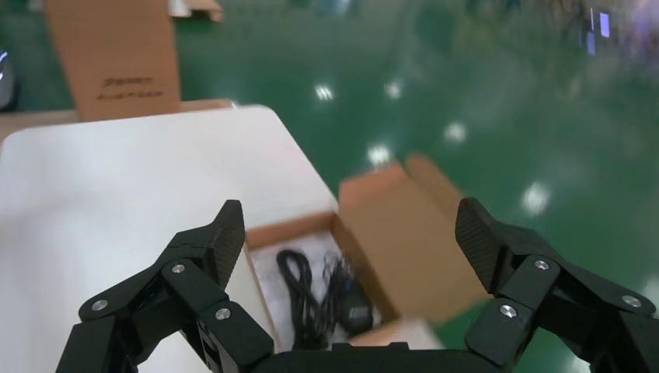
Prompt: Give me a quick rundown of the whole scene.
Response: A black two-jaw gripper is over a white table with rounded corners, near an open cardboard box holding a black cable and other dark items. Another piece of brown cardboard with dark printing stands at the back left. The glossy green floor behind reflects the overhead lights.

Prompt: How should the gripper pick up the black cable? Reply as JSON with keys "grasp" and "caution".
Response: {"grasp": "close the jaws gently around the bundled middle of the cable and lift straight up", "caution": "avoid snagging the box walls or the other black items beside it"}

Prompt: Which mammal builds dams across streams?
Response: The beaver

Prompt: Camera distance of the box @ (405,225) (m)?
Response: Roughly 0.58 m.

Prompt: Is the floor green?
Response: Yes, the floor is a shiny green.

